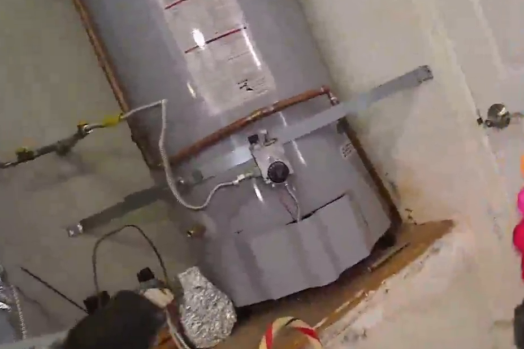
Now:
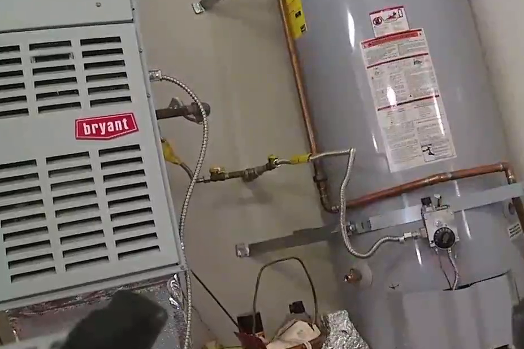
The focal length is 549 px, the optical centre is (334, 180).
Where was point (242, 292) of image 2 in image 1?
[82, 274]
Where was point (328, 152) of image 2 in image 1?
[139, 107]
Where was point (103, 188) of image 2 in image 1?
out of view
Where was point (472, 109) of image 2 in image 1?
[284, 36]
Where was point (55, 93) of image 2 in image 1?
out of view
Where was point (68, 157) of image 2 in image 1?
out of view
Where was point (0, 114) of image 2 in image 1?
out of view
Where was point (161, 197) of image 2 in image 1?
out of view
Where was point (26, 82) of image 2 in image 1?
out of view
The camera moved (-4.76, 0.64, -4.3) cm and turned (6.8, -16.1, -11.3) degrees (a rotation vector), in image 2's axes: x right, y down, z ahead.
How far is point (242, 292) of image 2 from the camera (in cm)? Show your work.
In image 1: (82, 274)
Lens distortion: too large to triangulate
Estimated depth ≈ 183.4 cm
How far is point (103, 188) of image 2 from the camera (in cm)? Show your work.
In image 1: out of view, so can't triangulate
Estimated depth ≈ 101.9 cm
